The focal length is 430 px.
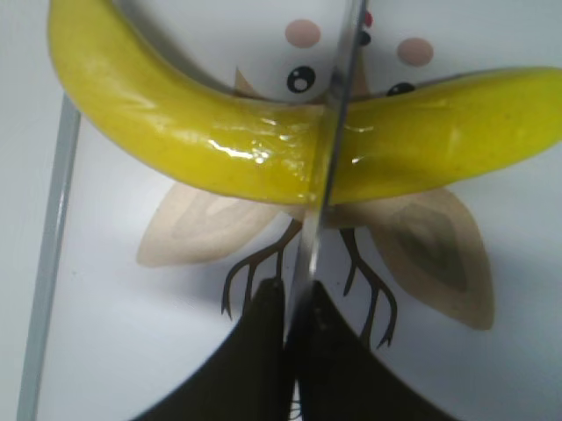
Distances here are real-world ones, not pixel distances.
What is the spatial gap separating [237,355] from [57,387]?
127 millimetres

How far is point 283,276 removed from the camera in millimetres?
163

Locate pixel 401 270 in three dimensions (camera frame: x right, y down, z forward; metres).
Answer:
(0.044, 0.028, 0.162)

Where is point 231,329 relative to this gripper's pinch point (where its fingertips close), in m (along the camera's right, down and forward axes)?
(-0.022, 0.018, 0.045)

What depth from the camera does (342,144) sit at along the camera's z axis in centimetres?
12.5

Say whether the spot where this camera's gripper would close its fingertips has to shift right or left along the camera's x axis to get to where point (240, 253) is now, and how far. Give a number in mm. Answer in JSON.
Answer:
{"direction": "left", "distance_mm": 19}

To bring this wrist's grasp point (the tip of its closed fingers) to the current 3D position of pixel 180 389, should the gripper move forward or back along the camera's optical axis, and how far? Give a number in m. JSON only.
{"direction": "back", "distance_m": 0.051}

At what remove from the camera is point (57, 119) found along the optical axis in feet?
0.53

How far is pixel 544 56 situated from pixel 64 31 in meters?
0.16

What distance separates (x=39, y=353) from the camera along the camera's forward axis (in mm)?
168

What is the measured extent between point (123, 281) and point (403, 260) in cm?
10.6

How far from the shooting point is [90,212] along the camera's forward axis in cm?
16.3

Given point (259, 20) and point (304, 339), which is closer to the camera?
point (304, 339)

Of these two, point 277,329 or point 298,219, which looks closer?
point 277,329

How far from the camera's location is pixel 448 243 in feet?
0.53

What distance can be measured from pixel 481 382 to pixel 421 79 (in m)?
0.12

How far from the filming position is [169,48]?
0.520 ft

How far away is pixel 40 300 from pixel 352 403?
0.14m

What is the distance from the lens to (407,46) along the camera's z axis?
157 millimetres

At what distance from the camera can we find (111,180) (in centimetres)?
16.2

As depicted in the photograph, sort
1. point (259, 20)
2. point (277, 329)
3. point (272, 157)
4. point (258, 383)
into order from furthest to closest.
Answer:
point (259, 20) → point (272, 157) → point (277, 329) → point (258, 383)

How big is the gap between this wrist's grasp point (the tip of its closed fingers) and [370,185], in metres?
0.04

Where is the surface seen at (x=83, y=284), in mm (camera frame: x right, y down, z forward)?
(-76, 33, 165)

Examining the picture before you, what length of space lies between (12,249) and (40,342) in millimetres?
37

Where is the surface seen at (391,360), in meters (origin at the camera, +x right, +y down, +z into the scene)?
(0.041, 0.062, 0.164)

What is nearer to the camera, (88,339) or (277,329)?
(277,329)

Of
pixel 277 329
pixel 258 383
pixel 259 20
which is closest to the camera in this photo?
pixel 258 383
